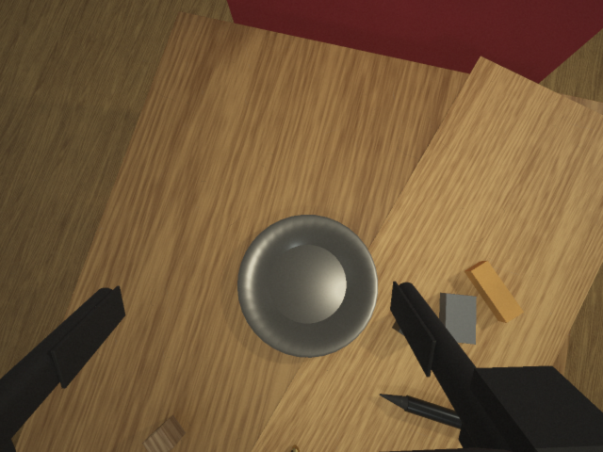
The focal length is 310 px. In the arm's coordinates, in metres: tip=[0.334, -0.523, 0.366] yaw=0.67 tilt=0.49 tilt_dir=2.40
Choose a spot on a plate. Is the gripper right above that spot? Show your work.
Plate: at (307, 285)
Spot straight below the gripper: (300, 281)
Gap right in the picture ≈ 0.010 m
Gap up in the picture ≈ -0.005 m
Picture right, in the arm's axes = (cos(yaw), sin(yaw)) = (cos(0.67), sin(0.67)) = (0.784, 0.621)
Picture up, in the arm's axes = (-sin(yaw), cos(yaw)) = (-0.621, 0.784)
Move = gap right × picture right + gap up × picture up = 0.010 × (0.784, 0.621) + (-0.005) × (-0.621, 0.784) = (0.011, 0.002) m
New position = tip + move = (0.334, -0.523) + (0.011, 0.002) = (0.345, -0.521) m
Length of the move = √(0.011² + 0.002²) = 0.011 m
Lined up (within 0.02 m)? 0.011 < 0.02, so yes
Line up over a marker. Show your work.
Marker: at (425, 410)
Spot straight below the gripper: (300, 281)
Gap right in the picture ≈ 0.142 m
Gap up in the picture ≈ -0.147 m
Picture right, in the arm's axes = (cos(yaw), sin(yaw)) = (cos(0.67), sin(0.67)) = (0.784, 0.621)
Picture up, in the arm's axes = (-sin(yaw), cos(yaw)) = (-0.621, 0.784)
Move = gap right × picture right + gap up × picture up = 0.142 × (0.784, 0.621) + (-0.147) × (-0.621, 0.784) = (0.203, -0.027) m
New position = tip + move = (0.334, -0.523) + (0.203, -0.027) = (0.537, -0.550) m
Length of the move = √(0.203² + (-0.027)²) = 0.205 m
Already lined up (within 0.02 m)? 0.205 ≥ 0.02, so no
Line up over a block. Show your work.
Block: at (459, 316)
Spot straight below the gripper: (300, 281)
Gap right in the picture ≈ 0.189 m
Gap up in the picture ≈ -0.044 m
Picture right, in the arm's axes = (cos(yaw), sin(yaw)) = (cos(0.67), sin(0.67)) = (0.784, 0.621)
Picture up, in the arm's axes = (-sin(yaw), cos(yaw)) = (-0.621, 0.784)
Move = gap right × picture right + gap up × picture up = 0.189 × (0.784, 0.621) + (-0.044) × (-0.621, 0.784) = (0.175, 0.083) m
New position = tip + move = (0.334, -0.523) + (0.175, 0.083) = (0.509, -0.440) m
Length of the move = √(0.175² + 0.083²) = 0.194 m
Already lined up (within 0.02 m)? 0.194 ≥ 0.02, so no
